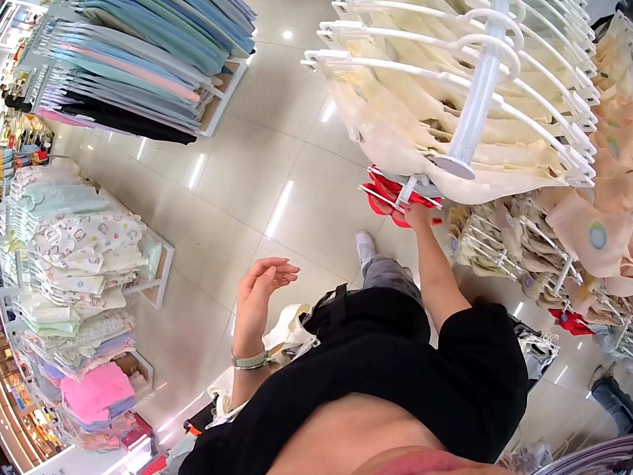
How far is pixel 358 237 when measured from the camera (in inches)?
53.94

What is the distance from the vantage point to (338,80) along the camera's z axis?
20.7cm

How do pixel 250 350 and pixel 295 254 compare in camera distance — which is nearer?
pixel 250 350

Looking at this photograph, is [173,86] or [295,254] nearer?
[173,86]

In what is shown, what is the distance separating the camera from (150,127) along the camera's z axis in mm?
924

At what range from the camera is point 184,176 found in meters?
1.67

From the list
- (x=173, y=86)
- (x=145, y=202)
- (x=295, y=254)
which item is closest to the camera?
(x=173, y=86)

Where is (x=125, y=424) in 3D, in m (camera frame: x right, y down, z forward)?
(-1.734, 1.703, 1.423)

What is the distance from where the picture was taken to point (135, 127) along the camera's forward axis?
0.88 meters

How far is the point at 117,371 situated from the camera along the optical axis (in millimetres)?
1458

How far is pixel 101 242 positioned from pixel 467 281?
6.287 feet

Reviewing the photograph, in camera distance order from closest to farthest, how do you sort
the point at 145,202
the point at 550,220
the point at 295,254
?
the point at 550,220, the point at 295,254, the point at 145,202

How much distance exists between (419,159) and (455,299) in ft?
0.77

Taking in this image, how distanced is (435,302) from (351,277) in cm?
98.6

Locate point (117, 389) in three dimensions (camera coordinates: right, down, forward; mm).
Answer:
(-1560, 1188, 1330)

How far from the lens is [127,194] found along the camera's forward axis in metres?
1.70

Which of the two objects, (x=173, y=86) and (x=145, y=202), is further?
(x=145, y=202)

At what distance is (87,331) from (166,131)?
3.701 feet

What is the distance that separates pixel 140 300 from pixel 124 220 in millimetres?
965

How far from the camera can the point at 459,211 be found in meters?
0.87

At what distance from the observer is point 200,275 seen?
1.64 meters

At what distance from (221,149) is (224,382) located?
54.08 inches

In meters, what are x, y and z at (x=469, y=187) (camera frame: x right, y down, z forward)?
(0.173, -0.057, 0.256)
